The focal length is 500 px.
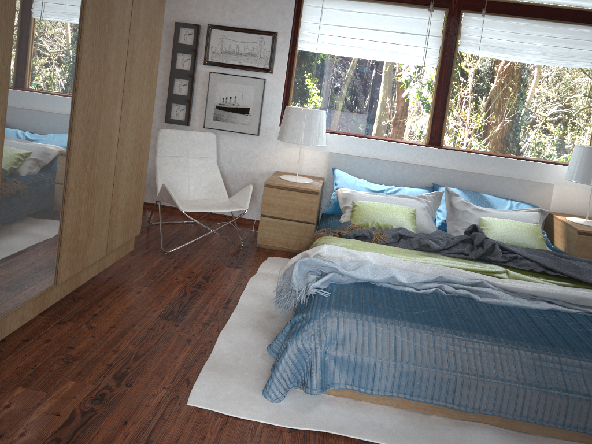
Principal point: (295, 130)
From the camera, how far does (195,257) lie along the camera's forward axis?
3.49 meters

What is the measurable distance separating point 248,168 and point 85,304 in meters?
2.09

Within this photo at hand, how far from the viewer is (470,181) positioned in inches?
167

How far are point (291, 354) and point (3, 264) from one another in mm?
1155

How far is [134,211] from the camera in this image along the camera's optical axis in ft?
9.85

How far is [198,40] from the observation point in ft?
14.6

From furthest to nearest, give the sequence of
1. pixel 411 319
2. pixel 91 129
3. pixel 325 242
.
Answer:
pixel 325 242 > pixel 91 129 > pixel 411 319

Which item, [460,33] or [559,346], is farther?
[460,33]

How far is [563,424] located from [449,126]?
9.01 feet

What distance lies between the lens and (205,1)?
444 centimetres

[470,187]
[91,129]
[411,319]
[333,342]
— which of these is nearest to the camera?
[333,342]

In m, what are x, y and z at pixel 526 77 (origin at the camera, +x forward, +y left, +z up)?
(4.32, -1.98, 0.45)

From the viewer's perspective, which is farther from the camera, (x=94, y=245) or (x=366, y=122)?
(x=366, y=122)

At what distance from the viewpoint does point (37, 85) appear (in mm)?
1934

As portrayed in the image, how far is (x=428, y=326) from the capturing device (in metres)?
2.16

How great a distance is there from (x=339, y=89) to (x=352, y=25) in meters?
0.58

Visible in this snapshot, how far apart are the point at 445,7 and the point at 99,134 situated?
314cm

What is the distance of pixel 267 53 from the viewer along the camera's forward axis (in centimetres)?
438

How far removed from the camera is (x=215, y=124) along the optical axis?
447 centimetres

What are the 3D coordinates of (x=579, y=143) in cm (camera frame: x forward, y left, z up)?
(430, -242, -11)

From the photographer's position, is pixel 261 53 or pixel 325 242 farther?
pixel 261 53

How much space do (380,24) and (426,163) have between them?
49.8 inches

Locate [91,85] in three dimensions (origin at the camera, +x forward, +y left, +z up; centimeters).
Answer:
(230, 93, 20)
